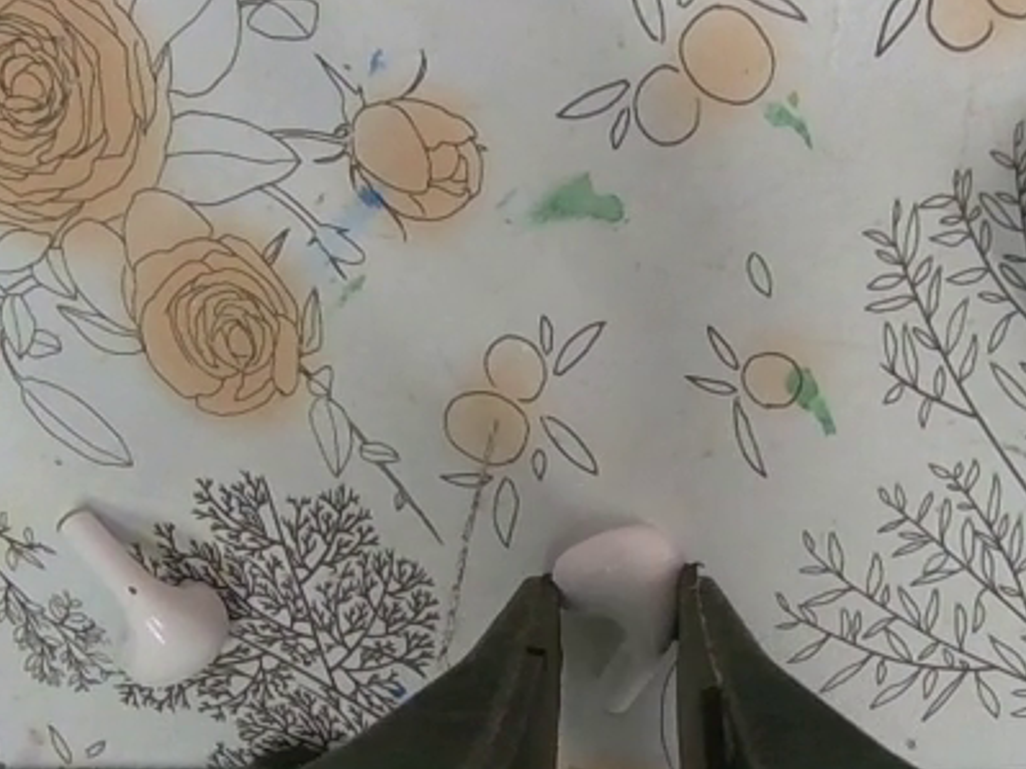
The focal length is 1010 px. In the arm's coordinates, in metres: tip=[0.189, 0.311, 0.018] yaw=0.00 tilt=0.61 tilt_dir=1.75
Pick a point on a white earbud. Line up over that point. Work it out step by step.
White earbud: pixel (626, 569)
Spot straight below the gripper: (622, 595)
Error right in the picture ≈ 0.000 m
Error up in the picture ≈ 0.004 m
Picture right, in the arm's axes = (cos(yaw), sin(yaw)) = (cos(0.00), sin(0.00)) = (1.000, 0.000)
Picture up, in the arm's axes = (-sin(yaw), cos(yaw)) = (0.000, 1.000)
Move = error right * picture right + error up * picture up = 0.000 * (1.000, 0.000) + 0.004 * (0.000, 1.000) = (0.000, 0.004) m
Goal = tip + move = (0.189, 0.311) + (0.000, 0.004) = (0.189, 0.315) m
Distance to move = sqrt(0.000^2 + 0.004^2) = 0.004 m
Already lined up (within 0.02 m)? 0.004 < 0.02, so yes
